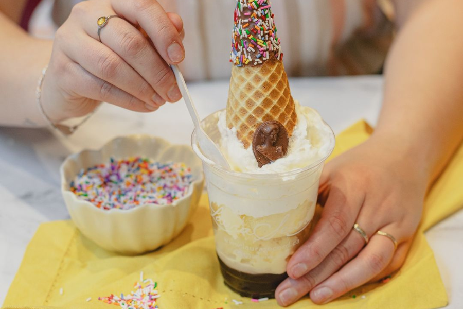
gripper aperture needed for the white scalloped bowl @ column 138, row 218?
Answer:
Something like 0.099 m.
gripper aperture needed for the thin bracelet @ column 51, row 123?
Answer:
Something like 0.053 m.
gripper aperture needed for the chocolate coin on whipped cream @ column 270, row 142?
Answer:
Something like 0.021 m.
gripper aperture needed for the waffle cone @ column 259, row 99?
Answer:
Something like 0.044 m.
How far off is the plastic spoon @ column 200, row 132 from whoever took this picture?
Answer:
0.421 m, roughly.
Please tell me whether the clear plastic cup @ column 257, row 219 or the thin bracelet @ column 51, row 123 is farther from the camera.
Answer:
The thin bracelet.
